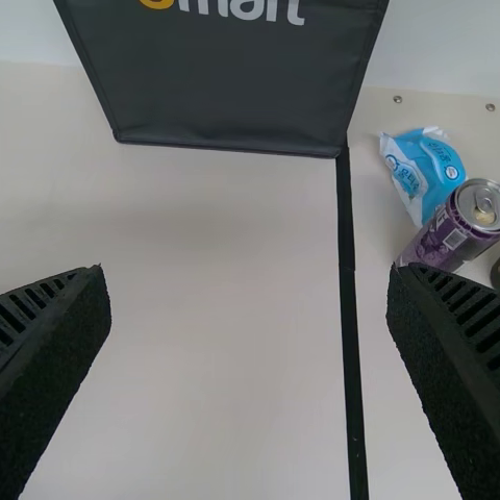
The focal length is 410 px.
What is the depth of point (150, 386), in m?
0.404
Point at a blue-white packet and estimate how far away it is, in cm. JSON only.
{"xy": [426, 167], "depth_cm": 47.0}
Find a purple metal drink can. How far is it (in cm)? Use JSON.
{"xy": [479, 213], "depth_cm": 33.9}
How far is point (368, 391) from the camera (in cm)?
41.8
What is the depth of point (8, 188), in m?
0.486
